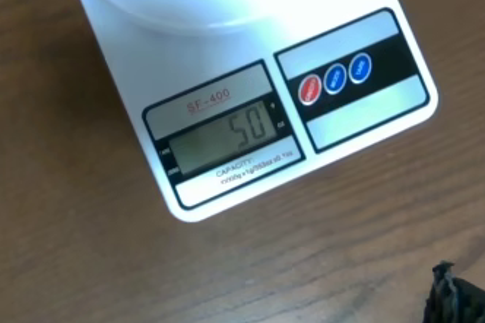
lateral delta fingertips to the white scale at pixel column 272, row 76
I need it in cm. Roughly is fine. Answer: 4 cm to the right, approximately.
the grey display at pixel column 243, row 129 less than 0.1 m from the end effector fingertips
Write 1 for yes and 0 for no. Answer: 0
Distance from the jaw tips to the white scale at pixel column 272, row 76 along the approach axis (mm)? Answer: That'd be 161 mm.
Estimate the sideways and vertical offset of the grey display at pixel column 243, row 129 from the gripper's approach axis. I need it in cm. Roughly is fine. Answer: It's 2 cm to the right and 3 cm down.
